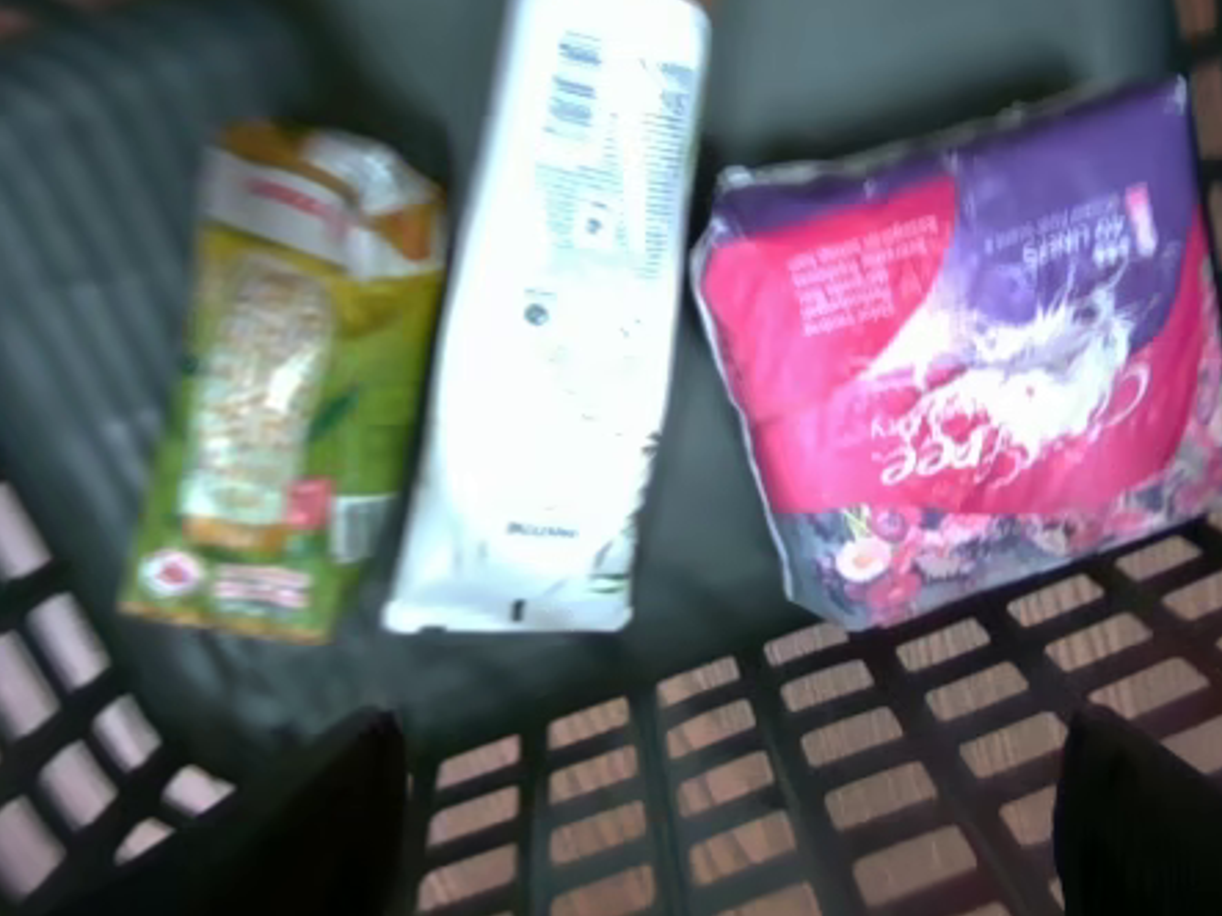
The green packet: how wide (mm)? A rough figure will do. Tell me briefly.
Answer:
About 60 millimeters, judging by the image.
longest dimension the green packet
Answer in mm. A rough figure will do. Tell me briefly.
Answer:
I make the green packet about 137 millimeters.
